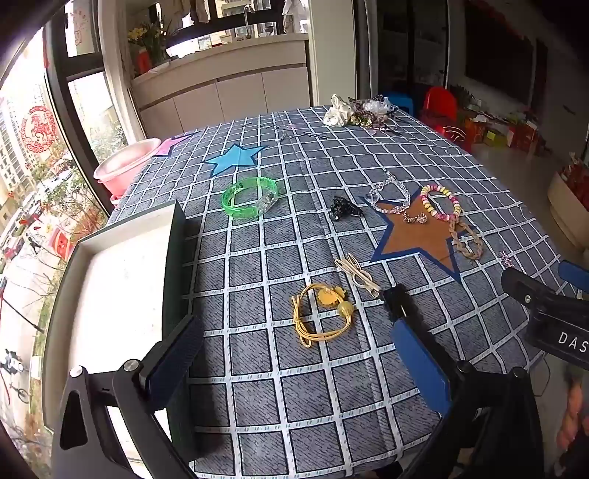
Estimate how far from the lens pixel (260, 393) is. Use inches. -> around 5.8 inches
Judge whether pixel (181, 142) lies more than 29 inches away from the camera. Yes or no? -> no
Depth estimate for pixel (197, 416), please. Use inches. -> around 5.2 inches
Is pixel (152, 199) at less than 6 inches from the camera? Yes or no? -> no
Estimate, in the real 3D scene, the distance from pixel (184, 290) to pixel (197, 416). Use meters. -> around 0.125 meters
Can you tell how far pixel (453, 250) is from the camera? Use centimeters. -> around 21.3 centimeters
